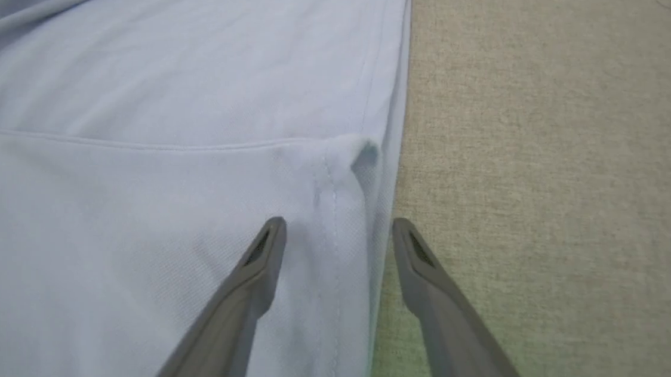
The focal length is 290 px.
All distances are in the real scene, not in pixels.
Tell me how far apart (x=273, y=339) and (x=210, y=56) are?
0.523 feet

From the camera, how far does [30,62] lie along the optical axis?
18.5 cm

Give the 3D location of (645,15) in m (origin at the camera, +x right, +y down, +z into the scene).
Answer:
(0.201, -0.113, 0.182)

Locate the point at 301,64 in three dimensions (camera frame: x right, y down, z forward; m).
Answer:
(-0.019, -0.069, 0.170)

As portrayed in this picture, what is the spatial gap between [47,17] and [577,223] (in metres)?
0.349

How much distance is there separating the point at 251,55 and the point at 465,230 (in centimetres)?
15.0

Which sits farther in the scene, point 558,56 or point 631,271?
point 558,56

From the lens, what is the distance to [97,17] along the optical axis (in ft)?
0.674

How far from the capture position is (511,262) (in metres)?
0.111

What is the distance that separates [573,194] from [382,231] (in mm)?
85

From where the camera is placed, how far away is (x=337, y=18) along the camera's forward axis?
7.37 inches

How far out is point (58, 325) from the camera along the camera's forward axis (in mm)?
115

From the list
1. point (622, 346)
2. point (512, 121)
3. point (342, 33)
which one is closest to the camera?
point (622, 346)

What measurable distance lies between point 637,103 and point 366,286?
169 mm

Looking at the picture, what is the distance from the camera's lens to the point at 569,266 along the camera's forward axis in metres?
0.109

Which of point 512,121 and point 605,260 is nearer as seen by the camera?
point 605,260

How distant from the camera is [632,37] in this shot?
0.170 m

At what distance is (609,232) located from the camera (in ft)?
0.375

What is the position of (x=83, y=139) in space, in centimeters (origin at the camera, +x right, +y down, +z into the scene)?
(-12.7, -2.5, 15.0)

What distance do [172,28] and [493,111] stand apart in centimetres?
19.9

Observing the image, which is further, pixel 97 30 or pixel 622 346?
pixel 97 30

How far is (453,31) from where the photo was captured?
17.7 cm

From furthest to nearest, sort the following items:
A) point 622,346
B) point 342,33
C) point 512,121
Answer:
point 342,33 > point 512,121 > point 622,346
